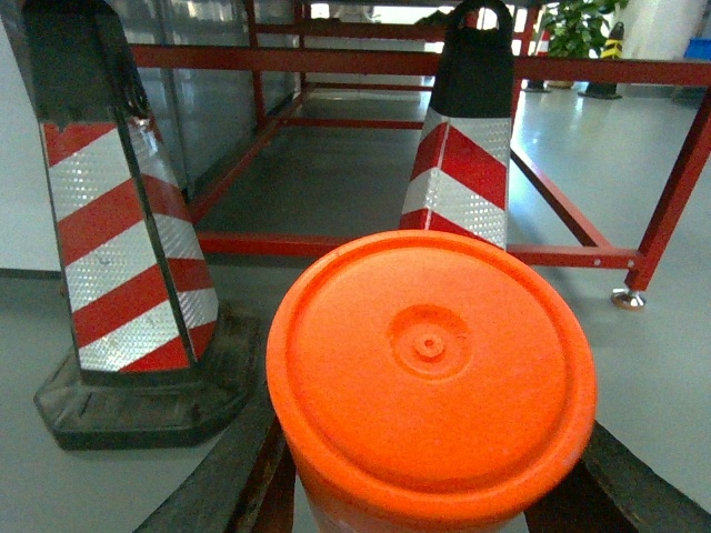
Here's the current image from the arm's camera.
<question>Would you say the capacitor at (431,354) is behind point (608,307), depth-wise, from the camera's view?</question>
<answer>No</answer>
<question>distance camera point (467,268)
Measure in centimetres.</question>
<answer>7.0 centimetres</answer>
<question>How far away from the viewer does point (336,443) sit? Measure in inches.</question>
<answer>2.4 inches</answer>
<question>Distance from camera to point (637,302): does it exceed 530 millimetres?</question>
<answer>Yes</answer>
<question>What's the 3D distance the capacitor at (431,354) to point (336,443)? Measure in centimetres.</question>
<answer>1.8 centimetres</answer>
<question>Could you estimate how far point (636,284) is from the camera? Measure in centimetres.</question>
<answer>112.3 centimetres</answer>
